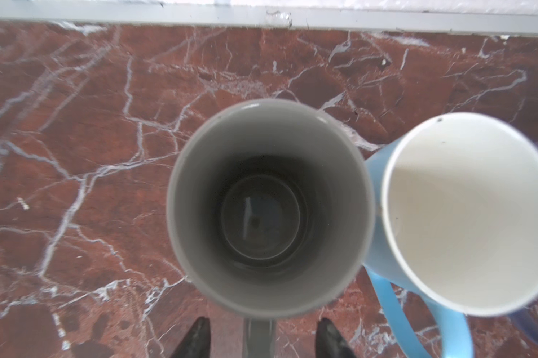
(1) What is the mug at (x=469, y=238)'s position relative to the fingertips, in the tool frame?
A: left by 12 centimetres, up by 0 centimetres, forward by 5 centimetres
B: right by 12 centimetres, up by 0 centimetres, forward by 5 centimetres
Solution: B
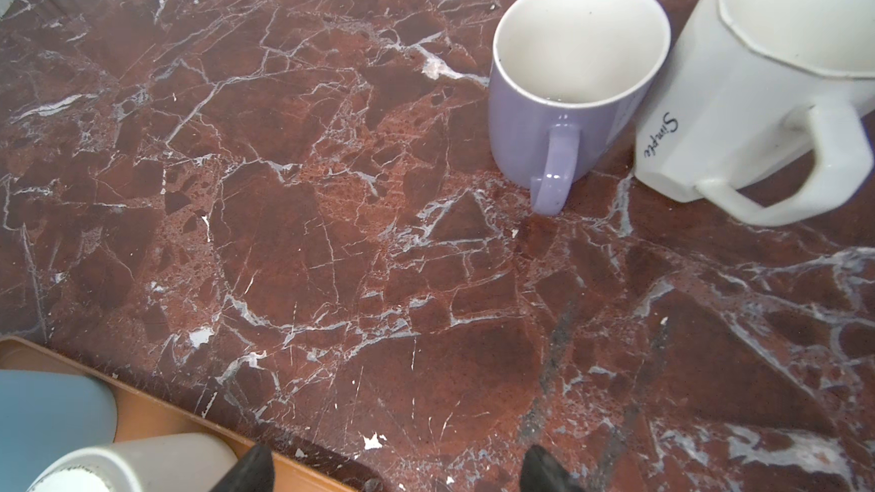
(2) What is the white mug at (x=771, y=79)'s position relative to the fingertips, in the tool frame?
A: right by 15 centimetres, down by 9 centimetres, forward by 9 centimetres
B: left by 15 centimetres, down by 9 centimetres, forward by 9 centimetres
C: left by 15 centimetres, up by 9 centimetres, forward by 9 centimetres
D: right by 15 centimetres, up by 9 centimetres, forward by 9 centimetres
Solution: D
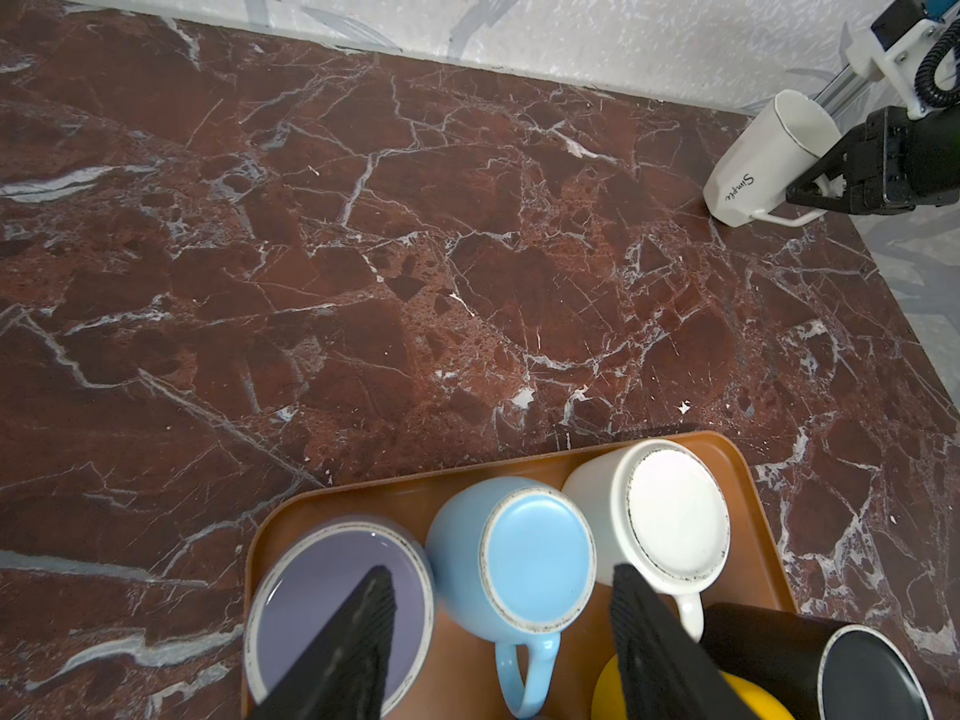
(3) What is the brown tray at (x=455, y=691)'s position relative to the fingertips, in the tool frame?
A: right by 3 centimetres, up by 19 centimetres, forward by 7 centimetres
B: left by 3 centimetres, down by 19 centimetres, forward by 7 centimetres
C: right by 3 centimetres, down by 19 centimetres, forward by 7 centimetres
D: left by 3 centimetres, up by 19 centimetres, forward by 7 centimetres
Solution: B
